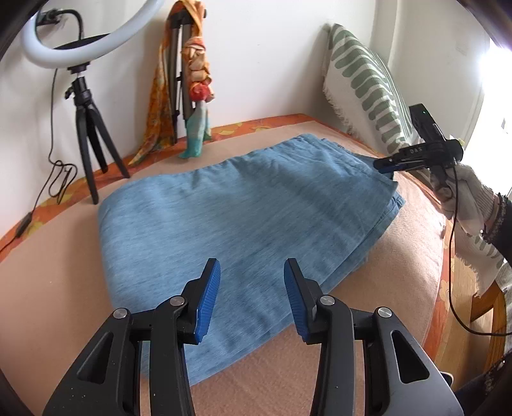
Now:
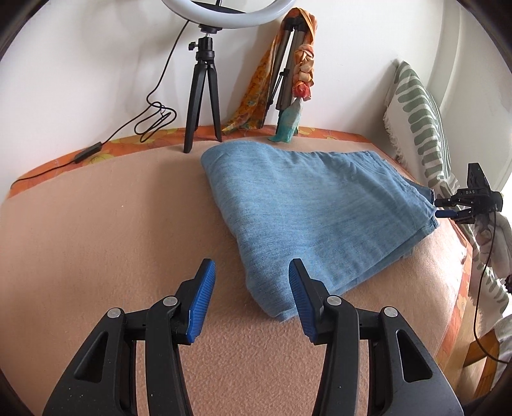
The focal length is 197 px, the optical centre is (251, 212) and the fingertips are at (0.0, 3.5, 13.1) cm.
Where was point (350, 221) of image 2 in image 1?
[261, 253]
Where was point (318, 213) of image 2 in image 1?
[218, 251]
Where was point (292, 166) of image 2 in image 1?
[189, 194]
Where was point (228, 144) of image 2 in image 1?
[117, 192]
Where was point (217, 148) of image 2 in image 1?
[107, 202]
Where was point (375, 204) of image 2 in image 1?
[303, 211]
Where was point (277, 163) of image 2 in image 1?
[170, 196]
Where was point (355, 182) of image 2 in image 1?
[277, 187]
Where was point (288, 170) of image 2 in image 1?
[185, 201]
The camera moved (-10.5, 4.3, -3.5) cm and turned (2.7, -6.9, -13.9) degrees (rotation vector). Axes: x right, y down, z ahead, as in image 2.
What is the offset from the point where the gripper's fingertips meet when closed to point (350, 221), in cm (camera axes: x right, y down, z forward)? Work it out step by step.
Same point in image 1: (261, 253)
Lens distortion: too large to triangulate
Estimated depth ≈ 22.9 cm
Right of the camera ≈ 12.6 cm
Down from the camera ≈ 1.2 cm
Offset = (right, down, depth) - fingertips = (12.6, 1.2, 22.9) - (0.0, 3.5, 13.1) = (12.6, -2.3, 9.8) cm
Between the fingers? no
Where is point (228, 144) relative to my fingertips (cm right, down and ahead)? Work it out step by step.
Same point in image 1: (117, 192)
Lens distortion: too large to triangulate
Estimated depth ≈ 26.8 cm
Right of the camera ≈ -3.3 cm
Down from the camera ≈ -9.7 cm
Offset = (right, down, depth) - fingertips = (-3.3, -9.7, 26.8) - (0.0, 3.5, 13.1) = (-3.3, -13.2, 13.7) cm
Between the fingers? no
